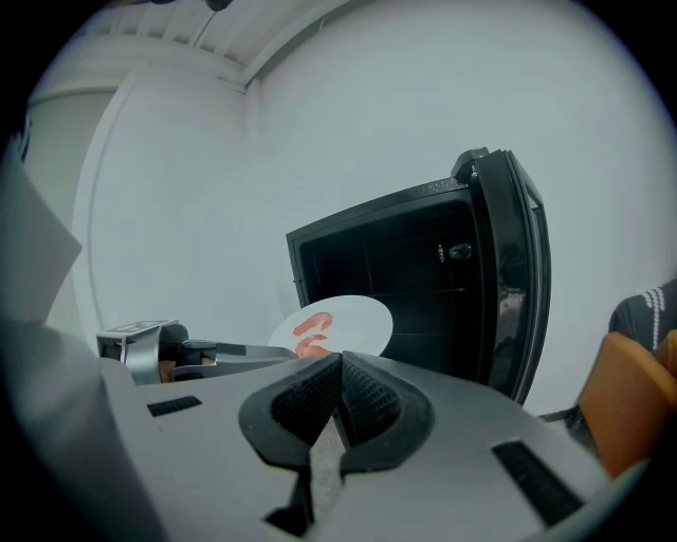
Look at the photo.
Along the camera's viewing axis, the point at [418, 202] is 20.6 centimeters out.
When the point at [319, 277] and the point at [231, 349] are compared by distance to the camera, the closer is the point at [231, 349].
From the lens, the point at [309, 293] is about 35.7 centimeters away.
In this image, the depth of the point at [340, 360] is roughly 9.6 centimeters.
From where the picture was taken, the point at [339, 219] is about 28.1 centimeters away.
